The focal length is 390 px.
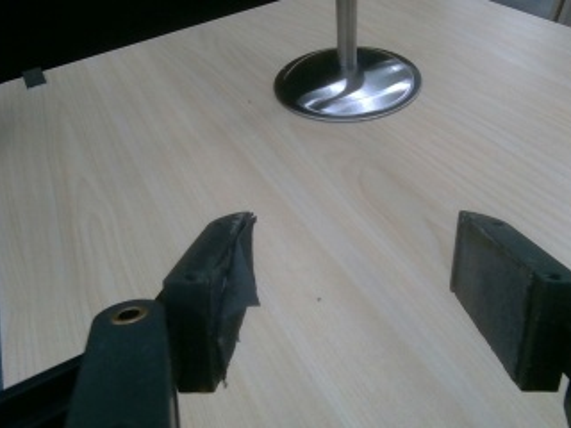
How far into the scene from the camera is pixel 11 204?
0.321 meters

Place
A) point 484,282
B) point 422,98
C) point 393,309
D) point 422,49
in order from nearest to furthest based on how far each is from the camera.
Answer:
1. point 484,282
2. point 393,309
3. point 422,98
4. point 422,49

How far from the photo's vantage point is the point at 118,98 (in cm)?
41.4

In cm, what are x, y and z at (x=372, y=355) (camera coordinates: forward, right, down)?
(20.0, 4.6, 7.5)

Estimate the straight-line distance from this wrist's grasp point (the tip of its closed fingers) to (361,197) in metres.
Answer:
0.172

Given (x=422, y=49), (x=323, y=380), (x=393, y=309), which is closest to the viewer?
(x=323, y=380)

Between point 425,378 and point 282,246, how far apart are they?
11.6 centimetres

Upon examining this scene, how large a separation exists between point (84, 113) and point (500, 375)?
41.5 cm

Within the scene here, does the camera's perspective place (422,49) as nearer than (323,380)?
No

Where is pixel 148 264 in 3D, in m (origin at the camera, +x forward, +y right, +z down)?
(0.262, -0.088, 0.033)

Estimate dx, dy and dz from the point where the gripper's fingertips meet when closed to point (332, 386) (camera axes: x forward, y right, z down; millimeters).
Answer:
(82, 5, 80)

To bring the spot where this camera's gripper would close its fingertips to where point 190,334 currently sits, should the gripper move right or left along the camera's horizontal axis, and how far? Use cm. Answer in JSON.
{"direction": "left", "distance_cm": 3.6}

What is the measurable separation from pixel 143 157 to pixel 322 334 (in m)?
0.222

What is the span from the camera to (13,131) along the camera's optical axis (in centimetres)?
39.3

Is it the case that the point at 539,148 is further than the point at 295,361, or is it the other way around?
the point at 539,148

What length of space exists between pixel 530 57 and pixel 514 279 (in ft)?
1.358

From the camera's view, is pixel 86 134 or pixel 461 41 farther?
pixel 461 41

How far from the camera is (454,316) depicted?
0.207 metres

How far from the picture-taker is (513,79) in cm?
35.8

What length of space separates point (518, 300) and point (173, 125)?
34.6 centimetres

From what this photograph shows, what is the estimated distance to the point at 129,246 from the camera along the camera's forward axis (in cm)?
27.5

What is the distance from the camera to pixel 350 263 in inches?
9.48

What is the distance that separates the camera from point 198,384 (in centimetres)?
7.4

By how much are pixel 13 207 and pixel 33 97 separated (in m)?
0.177

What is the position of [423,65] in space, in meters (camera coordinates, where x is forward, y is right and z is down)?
(0.392, 0.144, -0.155)

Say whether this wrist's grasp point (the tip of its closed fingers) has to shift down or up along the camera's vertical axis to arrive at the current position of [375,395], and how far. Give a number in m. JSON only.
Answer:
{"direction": "down", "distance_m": 0.082}

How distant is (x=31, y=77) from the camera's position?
1.527 feet
